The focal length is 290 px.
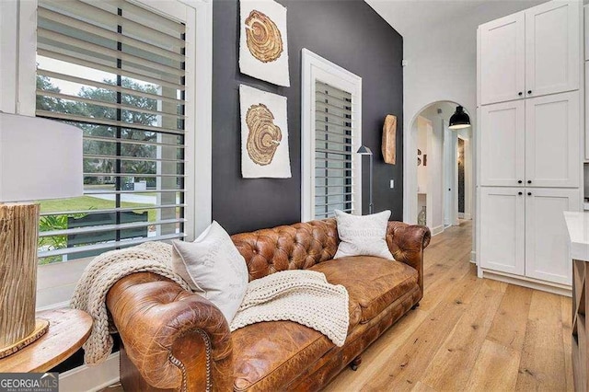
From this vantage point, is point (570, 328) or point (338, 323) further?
point (570, 328)

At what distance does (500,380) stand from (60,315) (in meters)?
2.23

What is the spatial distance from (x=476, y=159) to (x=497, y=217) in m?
0.74

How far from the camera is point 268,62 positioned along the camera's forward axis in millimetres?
2467

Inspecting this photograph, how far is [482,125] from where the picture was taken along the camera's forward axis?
3340mm

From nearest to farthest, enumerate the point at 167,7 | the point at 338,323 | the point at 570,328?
1. the point at 338,323
2. the point at 167,7
3. the point at 570,328

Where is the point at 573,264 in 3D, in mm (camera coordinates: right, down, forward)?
(1310, 322, 1369)

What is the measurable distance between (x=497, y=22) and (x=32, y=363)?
4.51m

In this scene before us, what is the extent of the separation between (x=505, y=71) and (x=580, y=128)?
3.03 feet

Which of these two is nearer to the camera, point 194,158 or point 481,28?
point 194,158

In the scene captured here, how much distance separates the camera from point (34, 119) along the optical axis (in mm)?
828

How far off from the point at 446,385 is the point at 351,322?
651 millimetres

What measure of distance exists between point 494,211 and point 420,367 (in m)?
2.29

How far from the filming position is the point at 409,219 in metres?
4.78

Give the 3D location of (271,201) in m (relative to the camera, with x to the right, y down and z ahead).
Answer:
(-0.21, 0.05, 2.59)

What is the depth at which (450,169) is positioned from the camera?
740cm

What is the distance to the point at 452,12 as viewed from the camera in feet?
12.9

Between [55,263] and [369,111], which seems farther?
[369,111]

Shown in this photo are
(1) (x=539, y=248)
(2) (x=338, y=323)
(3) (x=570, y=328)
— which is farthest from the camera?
(1) (x=539, y=248)

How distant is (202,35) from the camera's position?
204 centimetres

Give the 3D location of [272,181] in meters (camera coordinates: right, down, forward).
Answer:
(-0.19, -0.13, 2.60)

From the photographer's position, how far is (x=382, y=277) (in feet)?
6.87

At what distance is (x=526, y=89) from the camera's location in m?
3.03
